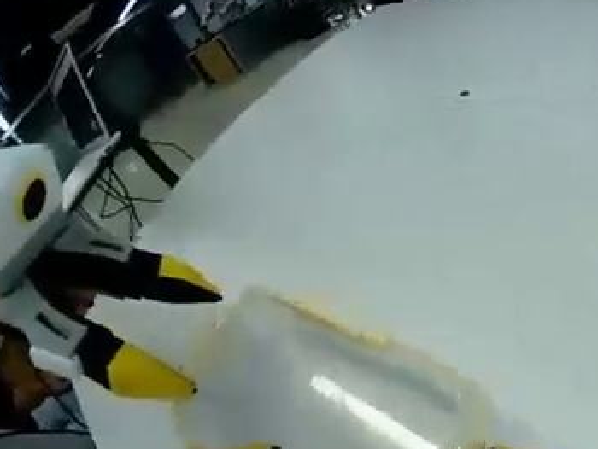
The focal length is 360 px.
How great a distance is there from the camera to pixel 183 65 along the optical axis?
5095 millimetres

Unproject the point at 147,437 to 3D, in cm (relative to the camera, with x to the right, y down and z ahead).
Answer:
(-16.3, 20.0, 29.2)

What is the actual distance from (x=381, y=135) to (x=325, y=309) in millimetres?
227

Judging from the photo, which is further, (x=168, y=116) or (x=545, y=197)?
(x=168, y=116)

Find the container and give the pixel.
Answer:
(335, 429)

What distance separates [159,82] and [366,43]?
5393mm

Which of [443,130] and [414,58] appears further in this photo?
[414,58]

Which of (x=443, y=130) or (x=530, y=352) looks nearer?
(x=530, y=352)

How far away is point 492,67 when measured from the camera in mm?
405

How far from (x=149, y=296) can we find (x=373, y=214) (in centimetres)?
20.2

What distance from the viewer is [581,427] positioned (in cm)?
12.3

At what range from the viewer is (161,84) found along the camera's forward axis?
5.168m

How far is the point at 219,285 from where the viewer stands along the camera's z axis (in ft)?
1.235

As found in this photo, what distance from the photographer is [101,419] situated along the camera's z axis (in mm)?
354

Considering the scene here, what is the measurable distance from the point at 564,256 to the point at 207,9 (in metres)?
5.538

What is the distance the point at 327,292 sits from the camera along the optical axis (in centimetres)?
28.8

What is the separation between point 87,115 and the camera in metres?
0.645

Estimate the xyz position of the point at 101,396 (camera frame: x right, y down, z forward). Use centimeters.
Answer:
(-27.1, 20.5, 38.1)
